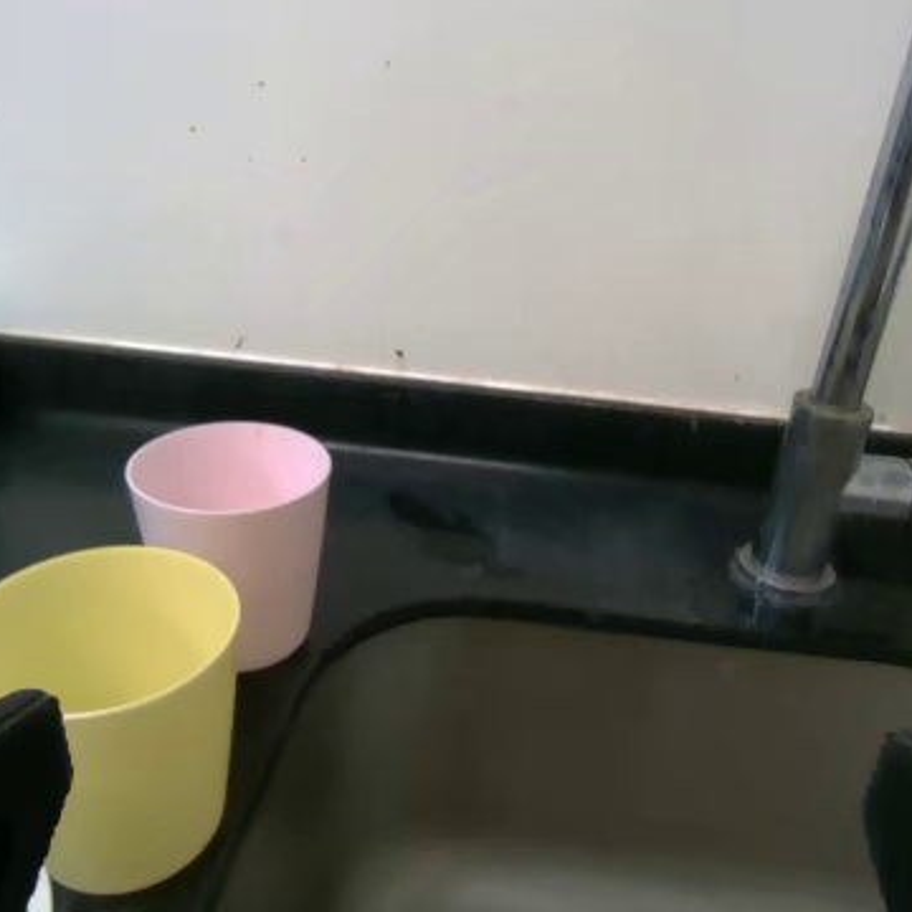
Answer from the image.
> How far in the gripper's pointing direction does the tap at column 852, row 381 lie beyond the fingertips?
28.5 cm
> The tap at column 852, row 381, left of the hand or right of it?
right
